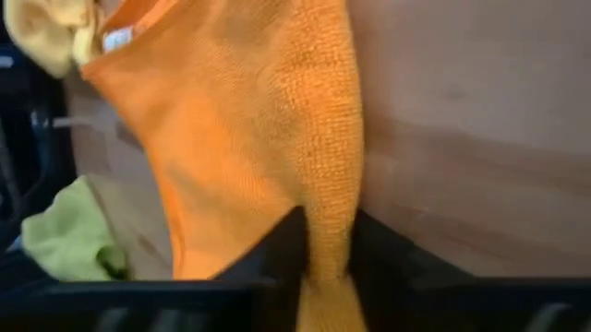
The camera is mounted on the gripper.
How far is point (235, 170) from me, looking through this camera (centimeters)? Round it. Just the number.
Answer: 13
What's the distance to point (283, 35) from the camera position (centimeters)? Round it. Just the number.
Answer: 10
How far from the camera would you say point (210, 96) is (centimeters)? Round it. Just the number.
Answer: 13
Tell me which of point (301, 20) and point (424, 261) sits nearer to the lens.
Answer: point (424, 261)
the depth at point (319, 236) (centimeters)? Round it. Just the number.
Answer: 9
